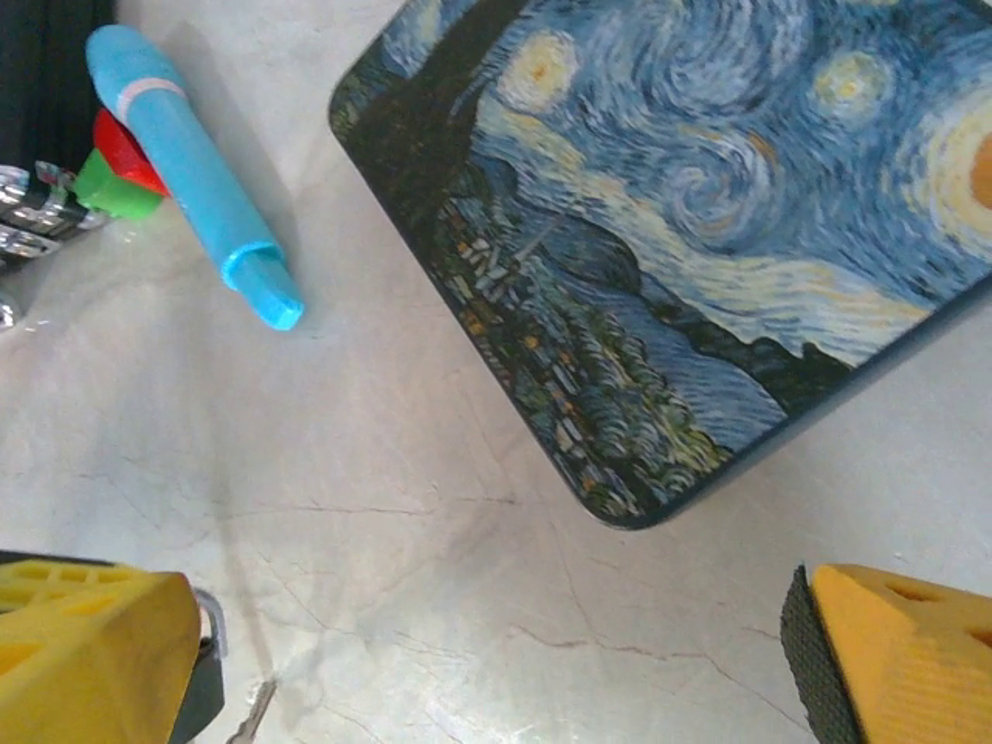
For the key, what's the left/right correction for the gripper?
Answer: Left: 0.103 metres.
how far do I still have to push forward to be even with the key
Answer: 0.114 metres.
